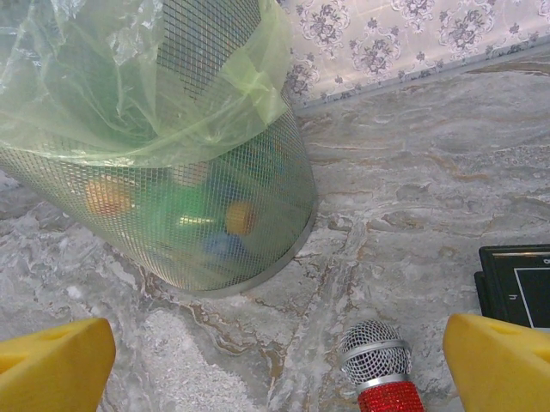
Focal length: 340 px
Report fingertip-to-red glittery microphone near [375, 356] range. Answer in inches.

About 6.0in from the red glittery microphone near [375, 356].

